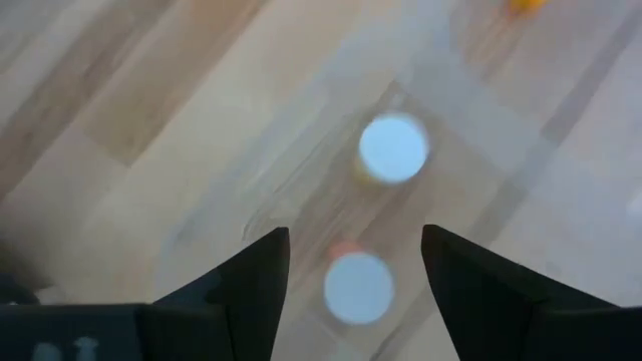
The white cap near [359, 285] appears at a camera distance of five inches.
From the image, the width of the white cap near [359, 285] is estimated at one inch.
